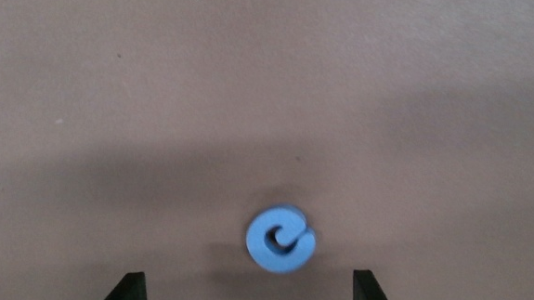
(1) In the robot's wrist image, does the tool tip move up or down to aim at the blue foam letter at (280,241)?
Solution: Up
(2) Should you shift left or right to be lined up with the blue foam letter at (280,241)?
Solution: Right
